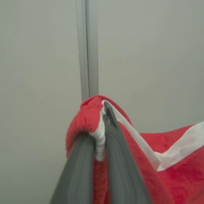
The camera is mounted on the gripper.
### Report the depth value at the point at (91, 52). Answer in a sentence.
The image puts the point at (91, 52) at a depth of 45.8 cm.

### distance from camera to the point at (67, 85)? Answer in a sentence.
The distance between the lens and the point at (67, 85) is 45.4 cm.

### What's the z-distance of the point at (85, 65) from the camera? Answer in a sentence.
The estimated depth of the point at (85, 65) from the camera is 46.1 cm.

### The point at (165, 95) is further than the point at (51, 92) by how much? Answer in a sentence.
The difference in camera distance, the point at (165, 95) minus the point at (51, 92), is 19.3 cm.

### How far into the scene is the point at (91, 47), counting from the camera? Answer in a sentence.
The range from the camera to the point at (91, 47) is 45.3 cm.

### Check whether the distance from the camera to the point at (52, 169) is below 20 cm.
No

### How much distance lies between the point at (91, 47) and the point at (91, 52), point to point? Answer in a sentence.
The Euclidean distance from the point at (91, 47) to the point at (91, 52) measures 1.5 cm.

